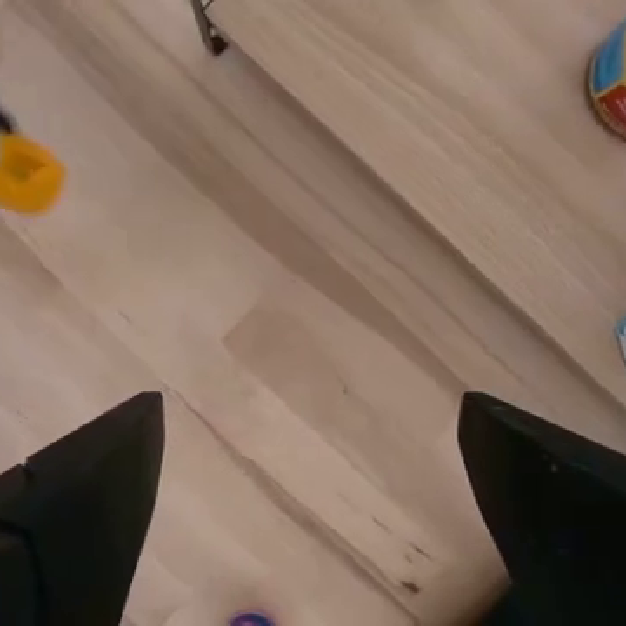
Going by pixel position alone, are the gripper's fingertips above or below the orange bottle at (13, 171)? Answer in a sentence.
In the frame, the gripper's fingertips are below the orange bottle at (13, 171).
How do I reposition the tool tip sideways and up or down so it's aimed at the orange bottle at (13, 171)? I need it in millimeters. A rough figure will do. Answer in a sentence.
That's 131 millimeters left and 27 millimeters up.
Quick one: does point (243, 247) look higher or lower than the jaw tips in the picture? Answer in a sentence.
In the picture, point (243, 247) appears higher than the jaw tips.
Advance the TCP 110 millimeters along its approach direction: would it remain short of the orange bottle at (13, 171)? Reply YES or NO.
YES.
